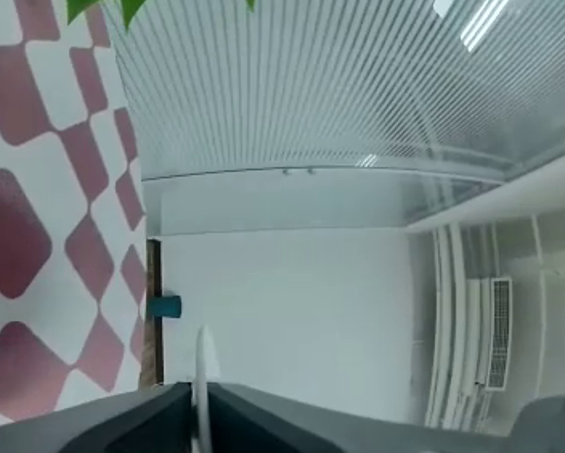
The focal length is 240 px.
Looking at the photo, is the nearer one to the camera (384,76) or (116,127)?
(116,127)

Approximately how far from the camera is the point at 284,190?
4.234 feet

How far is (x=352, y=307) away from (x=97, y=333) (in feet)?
7.88

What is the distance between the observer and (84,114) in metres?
0.21

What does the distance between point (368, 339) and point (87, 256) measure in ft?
8.47

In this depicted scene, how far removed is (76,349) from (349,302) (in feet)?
7.92

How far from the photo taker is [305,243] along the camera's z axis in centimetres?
234.7

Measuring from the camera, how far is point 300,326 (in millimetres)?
2190

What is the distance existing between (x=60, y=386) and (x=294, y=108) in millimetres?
779

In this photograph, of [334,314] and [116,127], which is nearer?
[116,127]

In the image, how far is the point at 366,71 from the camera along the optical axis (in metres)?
0.58

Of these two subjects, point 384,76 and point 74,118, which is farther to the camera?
point 384,76

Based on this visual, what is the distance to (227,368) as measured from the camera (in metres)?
1.98

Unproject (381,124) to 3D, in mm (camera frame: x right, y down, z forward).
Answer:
(331, -332, 807)

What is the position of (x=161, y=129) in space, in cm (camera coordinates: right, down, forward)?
(-34.9, -31.3, 66.6)

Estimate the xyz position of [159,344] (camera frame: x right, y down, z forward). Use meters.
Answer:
(-1.122, 1.127, 1.907)

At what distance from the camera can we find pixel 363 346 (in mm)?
2266

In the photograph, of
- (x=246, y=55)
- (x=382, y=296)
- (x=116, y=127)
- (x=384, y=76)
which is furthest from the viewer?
(x=382, y=296)

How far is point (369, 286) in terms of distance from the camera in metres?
2.40

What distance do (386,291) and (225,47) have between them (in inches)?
98.04

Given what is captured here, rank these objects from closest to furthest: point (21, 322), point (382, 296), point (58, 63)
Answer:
1. point (21, 322)
2. point (58, 63)
3. point (382, 296)

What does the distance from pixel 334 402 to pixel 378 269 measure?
1.37 meters

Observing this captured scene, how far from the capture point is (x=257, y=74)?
553 mm
